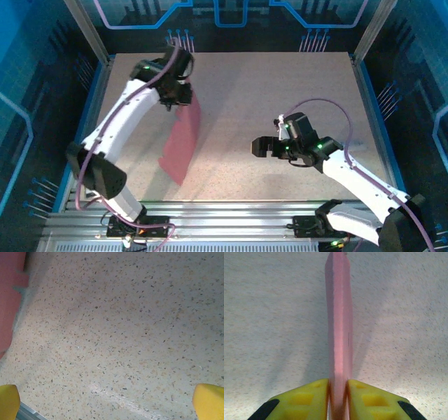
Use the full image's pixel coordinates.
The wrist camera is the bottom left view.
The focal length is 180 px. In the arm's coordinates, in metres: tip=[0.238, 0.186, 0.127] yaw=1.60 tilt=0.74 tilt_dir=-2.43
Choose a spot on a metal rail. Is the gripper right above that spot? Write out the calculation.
Metal rail: pixel (31, 418)
Spot straight below the gripper: (159, 367)
Error right in the picture: about -0.219 m
Error up in the picture: about -0.100 m
Picture right, in the arm's axes = (cos(yaw), sin(yaw)) = (cos(1.60), sin(1.60)) = (-0.029, 1.000)
Picture up, in the arm's axes = (-sin(yaw), cos(yaw)) = (-1.000, -0.029)
Move = error right * picture right + error up * picture up = -0.219 * (-0.029, 1.000) + (-0.100) * (-1.000, -0.029) = (0.106, -0.216) m
New position = tip + move = (0.238, 0.186) + (0.106, -0.216) = (0.344, -0.030) m
Distance to move = sqrt(0.106^2 + (-0.216)^2) = 0.241 m
Lined up (within 0.02 m)? 0.241 >= 0.02, so no
